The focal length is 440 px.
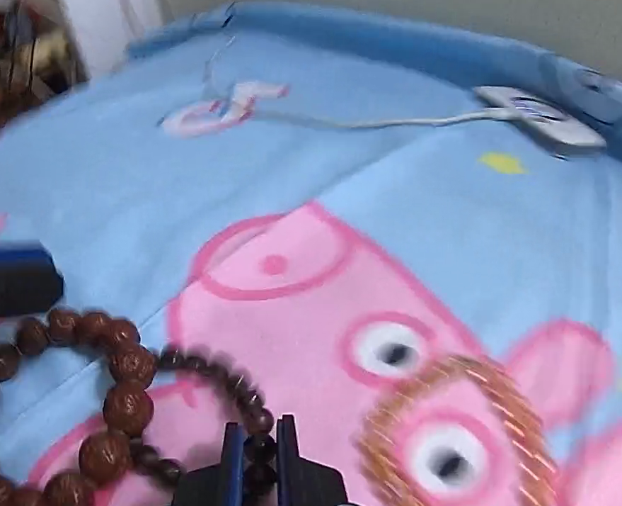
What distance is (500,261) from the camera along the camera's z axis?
0.581ft

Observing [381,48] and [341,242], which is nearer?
[341,242]

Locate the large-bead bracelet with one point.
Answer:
[55,411]

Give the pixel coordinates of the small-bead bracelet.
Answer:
(235,385)

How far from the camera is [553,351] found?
0.141m

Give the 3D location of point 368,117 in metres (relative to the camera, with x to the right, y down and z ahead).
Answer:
(0.040, -0.092, 0.283)

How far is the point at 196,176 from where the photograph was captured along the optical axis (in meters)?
0.244

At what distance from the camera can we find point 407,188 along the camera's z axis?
21.8 cm

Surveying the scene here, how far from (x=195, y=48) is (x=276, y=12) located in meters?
0.102

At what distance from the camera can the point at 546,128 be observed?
25.5 centimetres

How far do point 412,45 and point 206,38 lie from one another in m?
0.264

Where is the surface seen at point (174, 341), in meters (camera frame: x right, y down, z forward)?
(-0.051, 0.033, 0.156)

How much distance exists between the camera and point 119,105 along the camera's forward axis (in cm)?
35.7

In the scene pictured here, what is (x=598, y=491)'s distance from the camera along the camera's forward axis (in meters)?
0.100

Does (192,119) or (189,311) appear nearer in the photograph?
(189,311)

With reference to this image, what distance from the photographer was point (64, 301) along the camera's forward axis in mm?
176

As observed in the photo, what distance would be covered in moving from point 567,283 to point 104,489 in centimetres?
19.6

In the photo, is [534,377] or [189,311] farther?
[189,311]
